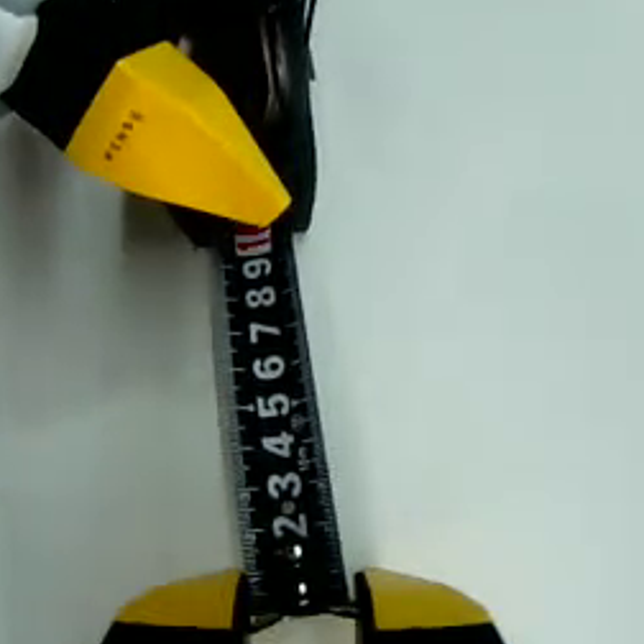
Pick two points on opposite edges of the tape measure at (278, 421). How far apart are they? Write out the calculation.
Actual span ≈ 2.2 cm
Edge pixels: (225, 430), (316, 416)
Apparent span = sqrt((316 - 225)^2 + (430 - 416)^2) = 92 px
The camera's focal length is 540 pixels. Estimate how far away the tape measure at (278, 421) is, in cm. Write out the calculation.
Depth = focal length * actual span / apparent span = 540 * 2.2 / 92 = 12.9 cm
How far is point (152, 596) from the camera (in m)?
0.09
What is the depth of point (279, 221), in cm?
15.0
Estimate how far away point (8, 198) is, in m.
0.18
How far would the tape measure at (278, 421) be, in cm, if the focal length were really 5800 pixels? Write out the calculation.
Depth = focal length * actual span / apparent span = 5800 * 2.2 / 92 = 138.7 cm
